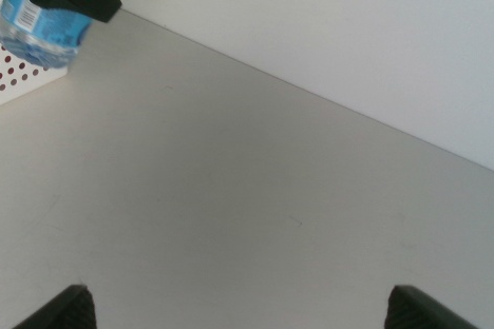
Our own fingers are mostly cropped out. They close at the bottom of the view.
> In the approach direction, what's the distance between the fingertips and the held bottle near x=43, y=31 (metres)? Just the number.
0.275
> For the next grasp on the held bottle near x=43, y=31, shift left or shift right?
left
